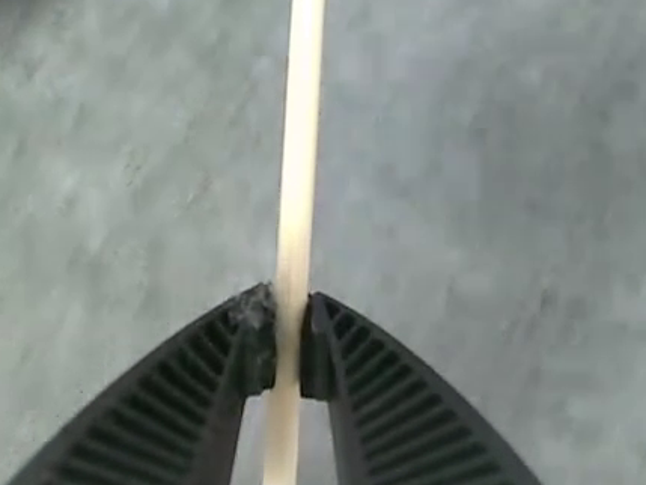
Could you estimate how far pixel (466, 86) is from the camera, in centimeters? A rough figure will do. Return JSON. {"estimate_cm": 22}
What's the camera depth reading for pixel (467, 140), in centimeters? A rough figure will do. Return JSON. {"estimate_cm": 23}
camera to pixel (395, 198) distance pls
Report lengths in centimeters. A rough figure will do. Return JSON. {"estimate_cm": 23}
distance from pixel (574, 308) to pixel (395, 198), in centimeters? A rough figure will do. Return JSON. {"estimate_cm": 8}
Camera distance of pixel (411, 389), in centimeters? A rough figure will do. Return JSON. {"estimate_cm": 10}
